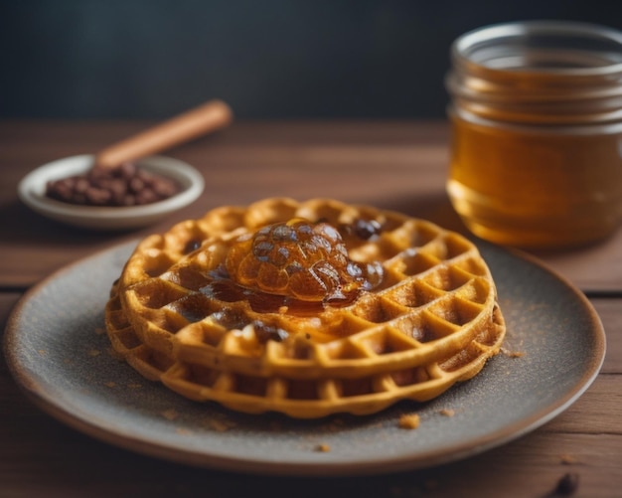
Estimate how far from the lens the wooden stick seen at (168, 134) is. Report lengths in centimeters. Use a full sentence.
The z-distance from the camera to the wooden stick seen at (168, 134) is 86.1 centimeters.
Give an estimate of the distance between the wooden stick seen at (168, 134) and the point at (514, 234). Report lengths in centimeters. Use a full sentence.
The real-world distance between the wooden stick seen at (168, 134) and the point at (514, 234) is approximately 24.8 centimeters.
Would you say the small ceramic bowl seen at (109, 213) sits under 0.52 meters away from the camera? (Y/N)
N
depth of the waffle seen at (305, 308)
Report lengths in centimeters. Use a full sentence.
The estimated depth of the waffle seen at (305, 308) from the camera is 57.6 centimeters.
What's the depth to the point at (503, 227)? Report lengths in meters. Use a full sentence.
The point at (503, 227) appears at a camera distance of 0.707 meters.
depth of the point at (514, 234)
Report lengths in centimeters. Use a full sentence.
Relative to the camera, the point at (514, 234) sits at a depth of 70.8 centimeters.
